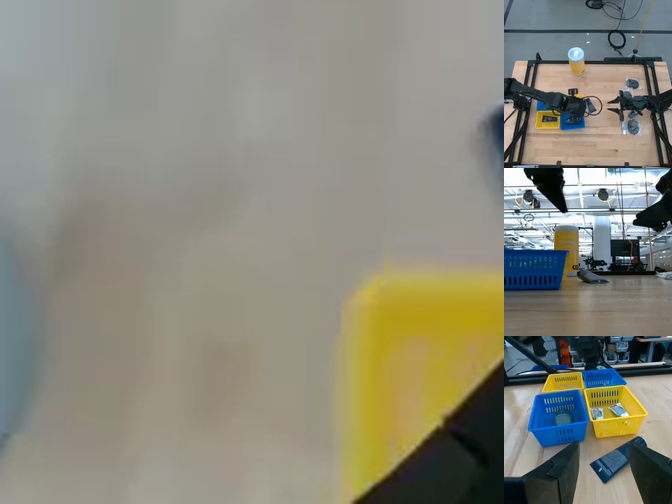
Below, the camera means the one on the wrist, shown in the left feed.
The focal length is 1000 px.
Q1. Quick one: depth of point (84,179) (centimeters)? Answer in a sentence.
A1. Seen from the camera, point (84,179) lies at a depth of 38.5 cm.

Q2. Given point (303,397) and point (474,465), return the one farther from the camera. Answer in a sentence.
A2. Of point (303,397) and point (474,465), the one with the larger depth is point (303,397).

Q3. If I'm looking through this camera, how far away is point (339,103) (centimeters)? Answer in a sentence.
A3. The distance between the camera and point (339,103) comes out to 31.8 cm.

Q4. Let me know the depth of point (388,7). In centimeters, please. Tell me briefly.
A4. The distance between the lens and point (388,7) is 30.8 cm.

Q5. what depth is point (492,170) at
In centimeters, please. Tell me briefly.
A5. The image puts point (492,170) at a depth of 28.3 cm.

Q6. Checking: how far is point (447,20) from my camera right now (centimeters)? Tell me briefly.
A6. The camera is separated from point (447,20) by 29.4 cm.

